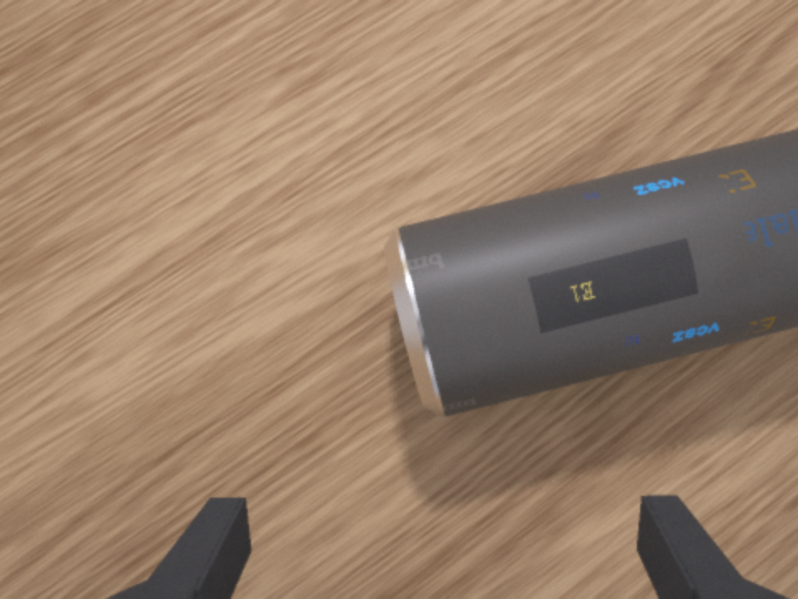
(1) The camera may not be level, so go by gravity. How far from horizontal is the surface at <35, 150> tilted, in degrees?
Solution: 0
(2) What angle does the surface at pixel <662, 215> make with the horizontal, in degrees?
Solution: 11
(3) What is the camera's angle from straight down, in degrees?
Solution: 15
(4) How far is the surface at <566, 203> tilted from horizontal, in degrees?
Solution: 37
